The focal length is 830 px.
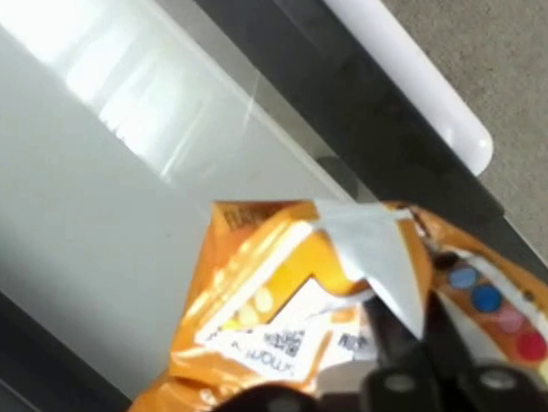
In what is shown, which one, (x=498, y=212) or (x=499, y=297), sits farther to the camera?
(x=498, y=212)

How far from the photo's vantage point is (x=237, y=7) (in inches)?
9.02

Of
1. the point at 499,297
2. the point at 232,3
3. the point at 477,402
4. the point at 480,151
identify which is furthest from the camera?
the point at 480,151

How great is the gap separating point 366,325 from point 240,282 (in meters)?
0.027

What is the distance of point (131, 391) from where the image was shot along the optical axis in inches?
11.73

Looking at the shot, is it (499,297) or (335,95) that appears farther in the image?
(335,95)

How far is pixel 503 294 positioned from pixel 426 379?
3.9 centimetres

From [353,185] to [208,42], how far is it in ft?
0.196

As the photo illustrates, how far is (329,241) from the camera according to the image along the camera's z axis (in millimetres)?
161

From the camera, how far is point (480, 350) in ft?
0.496

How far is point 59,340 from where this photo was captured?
0.291m

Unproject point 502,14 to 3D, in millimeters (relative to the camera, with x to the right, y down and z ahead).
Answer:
(279, -233, 1040)

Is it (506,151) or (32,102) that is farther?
(506,151)

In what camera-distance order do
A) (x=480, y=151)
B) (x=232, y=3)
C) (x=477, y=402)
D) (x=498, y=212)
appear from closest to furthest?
(x=477, y=402) → (x=232, y=3) → (x=498, y=212) → (x=480, y=151)

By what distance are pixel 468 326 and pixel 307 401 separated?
0.046 m

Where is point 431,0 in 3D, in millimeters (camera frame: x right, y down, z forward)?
(191, -248, 1033)

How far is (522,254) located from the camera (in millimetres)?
256

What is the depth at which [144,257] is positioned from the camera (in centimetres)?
27.5

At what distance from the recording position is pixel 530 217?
114.5 centimetres

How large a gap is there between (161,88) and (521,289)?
131 millimetres

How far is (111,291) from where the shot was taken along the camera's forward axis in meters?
0.281

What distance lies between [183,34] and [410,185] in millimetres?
80

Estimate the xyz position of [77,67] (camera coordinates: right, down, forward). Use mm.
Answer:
(-59, -41, 251)
